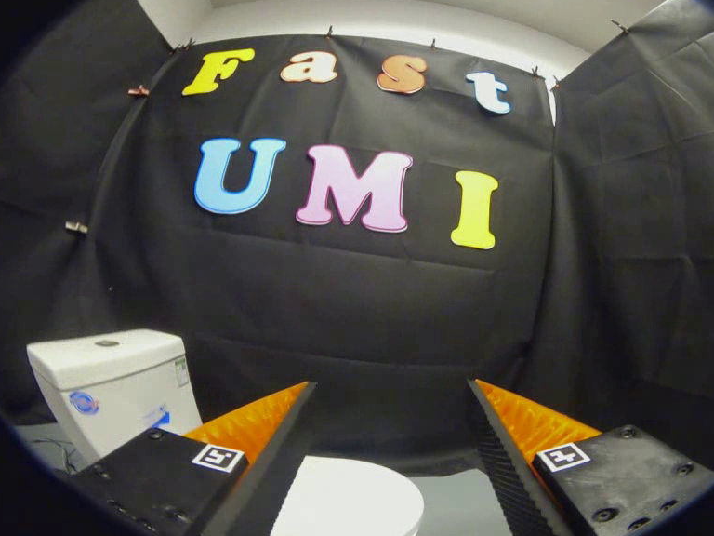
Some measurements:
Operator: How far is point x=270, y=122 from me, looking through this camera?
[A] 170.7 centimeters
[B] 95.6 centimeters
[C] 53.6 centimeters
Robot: [B]
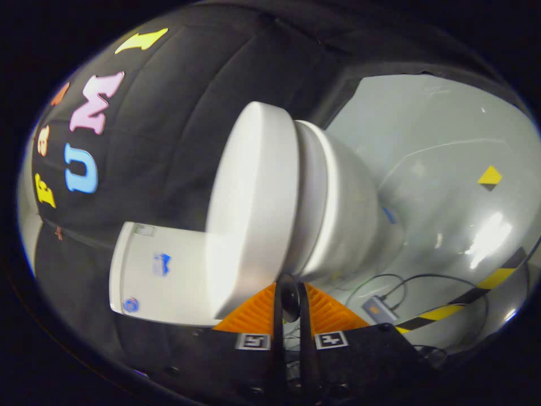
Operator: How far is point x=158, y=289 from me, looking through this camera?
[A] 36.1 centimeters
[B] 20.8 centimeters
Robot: [A]
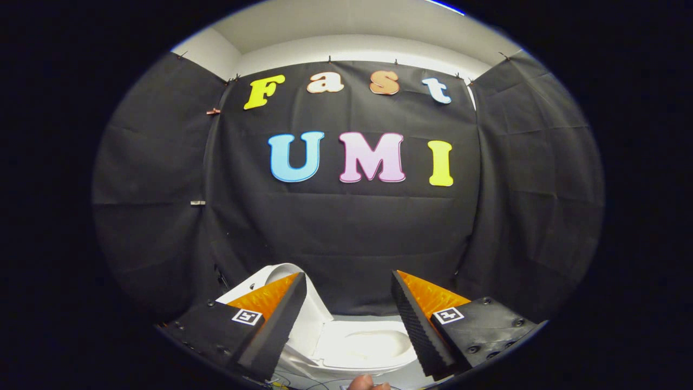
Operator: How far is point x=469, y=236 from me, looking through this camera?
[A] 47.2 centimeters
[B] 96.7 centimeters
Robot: [B]
